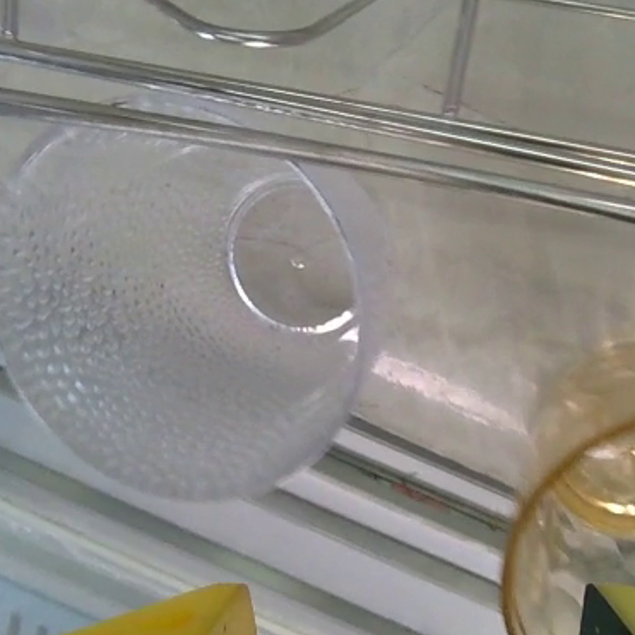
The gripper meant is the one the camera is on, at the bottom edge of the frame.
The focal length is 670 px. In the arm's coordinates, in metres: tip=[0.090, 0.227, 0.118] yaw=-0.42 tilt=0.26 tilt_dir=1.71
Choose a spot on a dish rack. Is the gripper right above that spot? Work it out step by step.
Dish rack: pixel (587, 158)
Where the gripper would land: (468, 397)
Gap right in the picture: about 0.032 m
Gap up in the picture: about 0.067 m
Picture right, in the arm's axes = (cos(yaw), sin(yaw)) = (cos(-0.42), sin(-0.42)) = (0.913, -0.408)
Picture up, in the arm's axes = (-sin(yaw), cos(yaw)) = (0.408, 0.913)
Move = gap right * picture right + gap up * picture up = 0.032 * (0.913, -0.408) + 0.067 * (0.408, 0.913) = (0.057, 0.048) m
New position = tip + move = (0.090, 0.227) + (0.057, 0.048) = (0.147, 0.275) m
Length of the move = sqrt(0.057^2 + 0.048^2) = 0.075 m
Lined up (within 0.02 m)? 0.075 >= 0.02, so no
